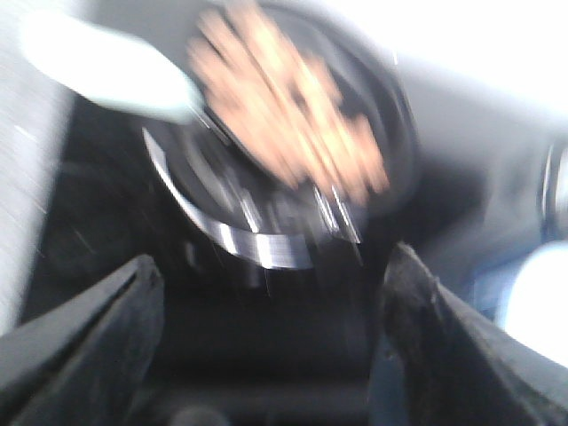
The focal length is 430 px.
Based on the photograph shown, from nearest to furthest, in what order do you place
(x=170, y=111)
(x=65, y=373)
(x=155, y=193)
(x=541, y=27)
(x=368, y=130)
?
1. (x=65, y=373)
2. (x=170, y=111)
3. (x=155, y=193)
4. (x=368, y=130)
5. (x=541, y=27)

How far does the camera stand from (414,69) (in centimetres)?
56.4

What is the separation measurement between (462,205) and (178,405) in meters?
0.34

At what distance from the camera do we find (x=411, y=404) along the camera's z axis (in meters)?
0.10

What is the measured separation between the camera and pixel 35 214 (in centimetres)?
26.3

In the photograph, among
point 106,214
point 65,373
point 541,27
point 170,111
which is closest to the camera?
point 65,373

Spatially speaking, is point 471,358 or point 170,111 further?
point 170,111

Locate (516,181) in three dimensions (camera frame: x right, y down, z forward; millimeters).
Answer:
(284, -14, 535)

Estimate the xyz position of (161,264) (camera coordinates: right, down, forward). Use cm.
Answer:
(-7.9, 4.6, 28.0)

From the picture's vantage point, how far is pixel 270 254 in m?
0.31

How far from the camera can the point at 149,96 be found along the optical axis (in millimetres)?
192

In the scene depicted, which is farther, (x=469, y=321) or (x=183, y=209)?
(x=183, y=209)

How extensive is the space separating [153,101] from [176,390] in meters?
0.16

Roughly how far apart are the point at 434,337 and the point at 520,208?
485 mm

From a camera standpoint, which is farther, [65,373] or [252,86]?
[252,86]

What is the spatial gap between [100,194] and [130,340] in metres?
0.21

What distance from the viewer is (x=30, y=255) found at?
0.824 ft

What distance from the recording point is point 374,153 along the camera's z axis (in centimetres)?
33.2

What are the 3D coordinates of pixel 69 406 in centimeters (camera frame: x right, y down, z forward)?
(-3.4, 3.3, 6.9)

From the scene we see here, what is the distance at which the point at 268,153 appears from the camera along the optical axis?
27.4 cm

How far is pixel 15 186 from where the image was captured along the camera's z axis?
26.6 centimetres

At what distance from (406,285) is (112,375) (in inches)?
2.57

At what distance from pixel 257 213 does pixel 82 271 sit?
0.382 feet
